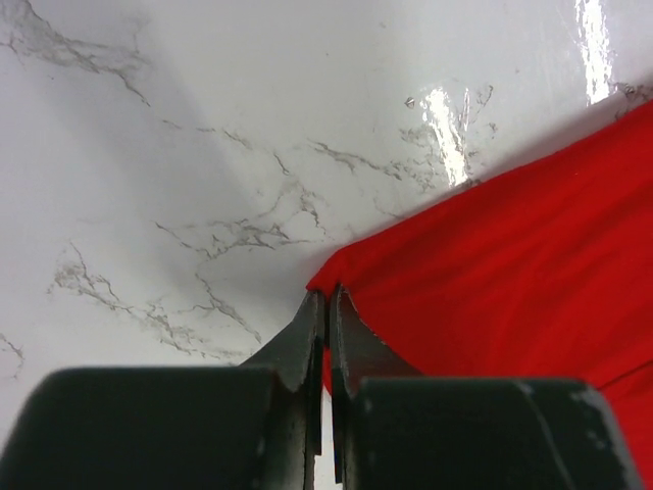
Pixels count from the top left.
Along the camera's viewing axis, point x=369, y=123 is 0.13 metres out.
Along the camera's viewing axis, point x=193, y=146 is 0.12 metres out.
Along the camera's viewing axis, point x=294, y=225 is 0.14 metres out.
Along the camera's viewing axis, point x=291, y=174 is 0.13 metres out.
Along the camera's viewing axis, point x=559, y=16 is 0.12 metres out.
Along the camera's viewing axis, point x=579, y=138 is 0.14 metres out.
